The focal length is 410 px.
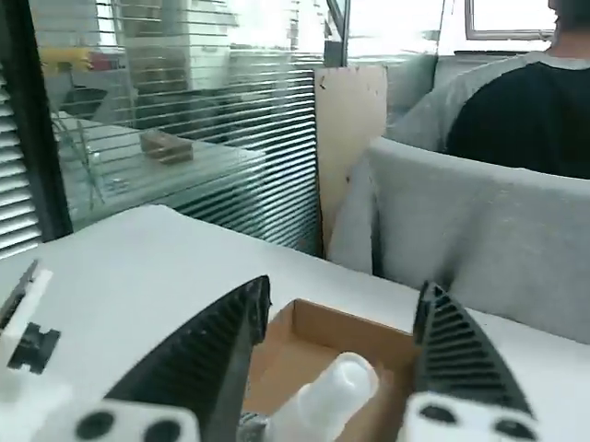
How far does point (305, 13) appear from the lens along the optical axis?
128.0cm

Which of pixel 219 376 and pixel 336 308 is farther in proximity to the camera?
pixel 336 308

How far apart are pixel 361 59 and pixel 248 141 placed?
28.27 inches

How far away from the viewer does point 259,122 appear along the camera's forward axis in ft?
3.959

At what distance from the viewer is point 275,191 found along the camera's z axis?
1331 mm

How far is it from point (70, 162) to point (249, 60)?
55.6cm

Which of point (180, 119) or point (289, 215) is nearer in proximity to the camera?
point (180, 119)

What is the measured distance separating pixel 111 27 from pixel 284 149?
2.082ft

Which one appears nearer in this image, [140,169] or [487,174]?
[487,174]

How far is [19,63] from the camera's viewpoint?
2.043ft

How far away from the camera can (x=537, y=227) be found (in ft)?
1.590

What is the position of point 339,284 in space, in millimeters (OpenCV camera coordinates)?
(53, 93, 605)

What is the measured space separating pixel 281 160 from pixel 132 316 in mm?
864

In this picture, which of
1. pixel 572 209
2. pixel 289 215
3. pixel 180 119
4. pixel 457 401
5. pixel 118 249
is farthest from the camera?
pixel 289 215

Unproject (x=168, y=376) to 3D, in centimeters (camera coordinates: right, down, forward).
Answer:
(-2.8, 3.2, 8.6)

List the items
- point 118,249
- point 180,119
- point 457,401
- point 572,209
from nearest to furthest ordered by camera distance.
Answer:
point 457,401
point 572,209
point 118,249
point 180,119

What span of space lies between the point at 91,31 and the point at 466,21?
2.118 meters

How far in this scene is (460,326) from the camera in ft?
0.336

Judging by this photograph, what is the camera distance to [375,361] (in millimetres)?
454

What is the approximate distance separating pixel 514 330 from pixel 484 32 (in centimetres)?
218.9

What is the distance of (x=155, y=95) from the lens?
90.5 centimetres

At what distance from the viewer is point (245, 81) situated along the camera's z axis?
1.127 meters

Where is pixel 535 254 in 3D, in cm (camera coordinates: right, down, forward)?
(27.6, 4.0, 49.8)
